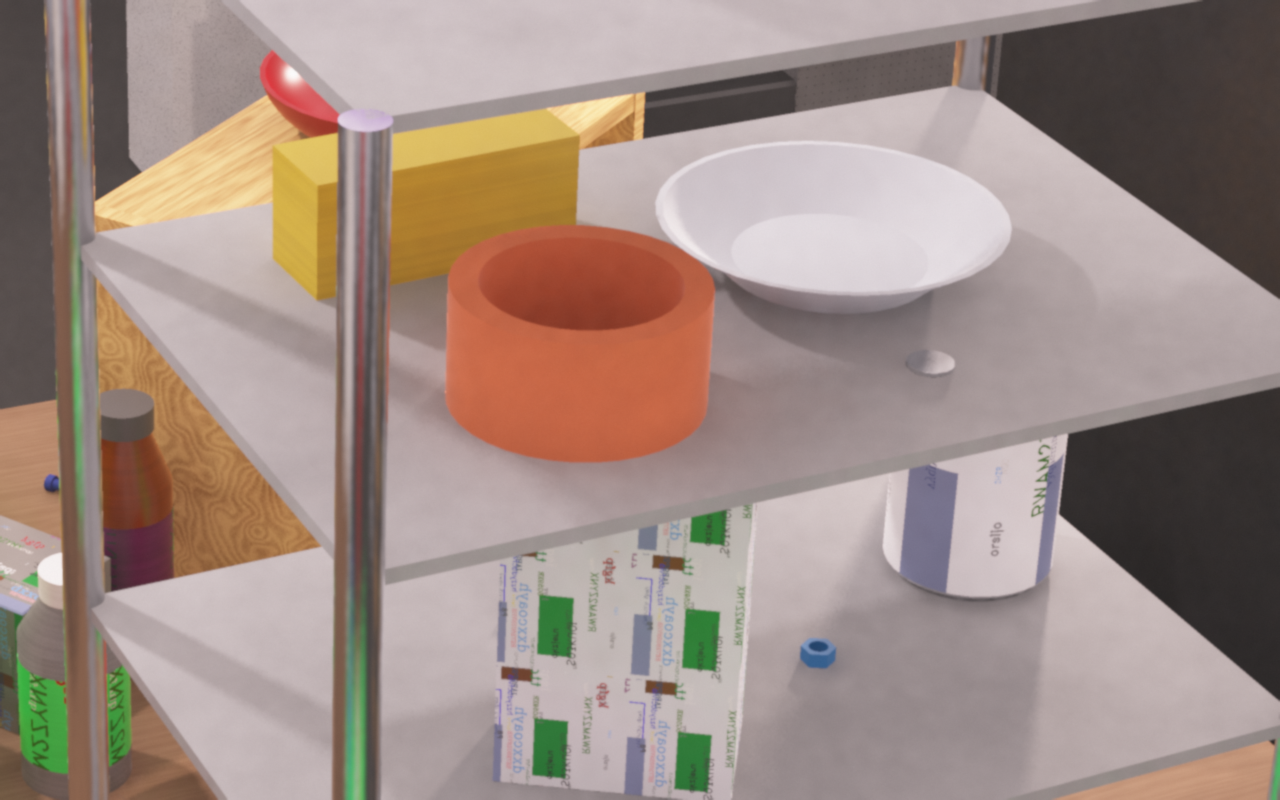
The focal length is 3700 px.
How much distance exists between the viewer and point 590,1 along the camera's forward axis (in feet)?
4.17

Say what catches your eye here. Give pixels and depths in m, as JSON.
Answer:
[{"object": "coin", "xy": [930, 363], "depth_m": 1.409}, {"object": "block", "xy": [430, 194], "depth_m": 1.440}]

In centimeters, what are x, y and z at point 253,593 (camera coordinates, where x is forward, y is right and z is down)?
(156.4, -16.4, 8.2)

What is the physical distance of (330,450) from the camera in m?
1.33

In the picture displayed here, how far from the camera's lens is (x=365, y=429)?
1220 millimetres

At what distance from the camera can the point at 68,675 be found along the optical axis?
61.64 inches

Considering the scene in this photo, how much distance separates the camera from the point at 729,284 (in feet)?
4.80

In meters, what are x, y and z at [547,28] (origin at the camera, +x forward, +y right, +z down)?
(1.250, -0.031, -0.126)

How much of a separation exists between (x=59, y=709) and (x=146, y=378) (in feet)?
0.67

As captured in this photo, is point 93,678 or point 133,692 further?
point 133,692

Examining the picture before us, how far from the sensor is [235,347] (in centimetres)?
139.8

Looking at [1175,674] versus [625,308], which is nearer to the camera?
[625,308]

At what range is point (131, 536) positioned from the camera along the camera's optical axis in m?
1.79

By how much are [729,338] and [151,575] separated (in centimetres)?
48.0

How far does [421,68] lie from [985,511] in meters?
0.44

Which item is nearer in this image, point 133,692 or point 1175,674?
point 1175,674

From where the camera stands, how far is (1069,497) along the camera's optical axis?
228.9 centimetres

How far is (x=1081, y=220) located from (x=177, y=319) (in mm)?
381
